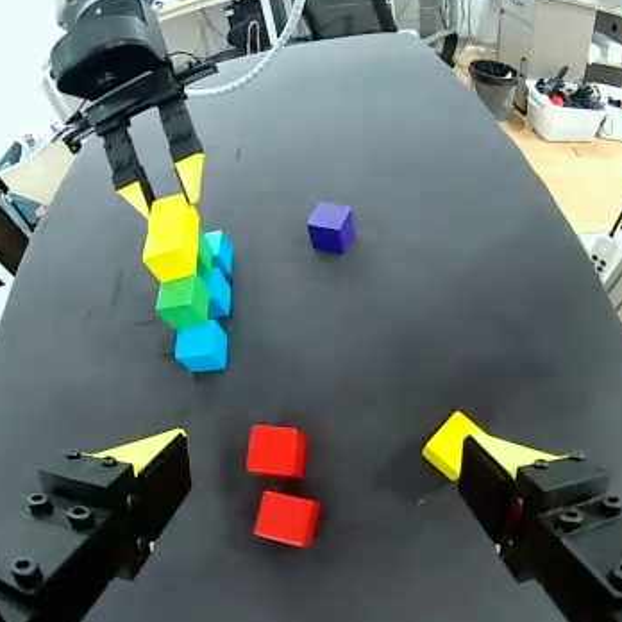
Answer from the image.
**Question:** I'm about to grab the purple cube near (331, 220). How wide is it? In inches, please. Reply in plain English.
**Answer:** Best guess: 1.5 in.

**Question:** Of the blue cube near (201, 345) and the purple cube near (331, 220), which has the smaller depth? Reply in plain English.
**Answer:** Closer: the blue cube

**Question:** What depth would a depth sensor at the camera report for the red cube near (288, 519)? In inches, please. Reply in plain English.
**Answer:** The camera is 7.6 in from the red cube near (288, 519).

